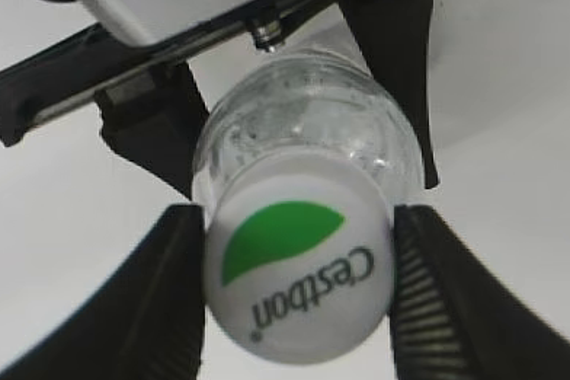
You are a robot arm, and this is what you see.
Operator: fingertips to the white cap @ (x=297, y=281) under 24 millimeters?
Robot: Yes.
